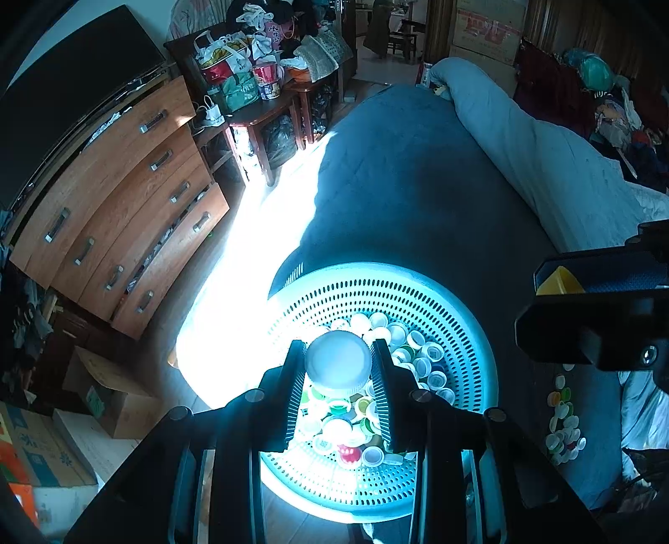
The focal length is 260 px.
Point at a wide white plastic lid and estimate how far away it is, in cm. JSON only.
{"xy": [338, 362], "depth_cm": 11.7}
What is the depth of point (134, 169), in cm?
61.2
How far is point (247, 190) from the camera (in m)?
1.253
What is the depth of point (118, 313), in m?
0.728
